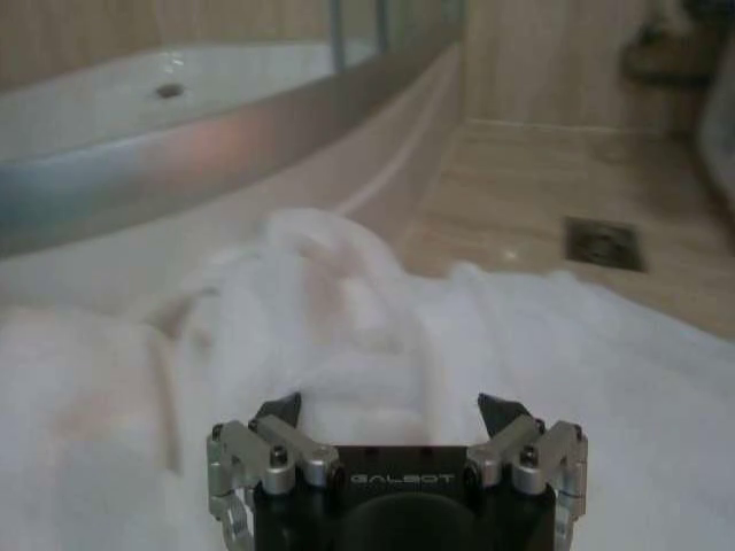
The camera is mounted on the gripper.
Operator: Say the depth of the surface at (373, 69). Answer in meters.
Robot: About 0.462 meters
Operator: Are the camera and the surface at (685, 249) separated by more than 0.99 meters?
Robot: No
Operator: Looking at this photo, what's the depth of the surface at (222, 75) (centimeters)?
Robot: About 82.3 centimeters
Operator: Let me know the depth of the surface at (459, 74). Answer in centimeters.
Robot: About 77.6 centimeters
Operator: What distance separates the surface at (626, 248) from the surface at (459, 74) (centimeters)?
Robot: About 44.7 centimeters
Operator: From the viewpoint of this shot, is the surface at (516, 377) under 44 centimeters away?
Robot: Yes
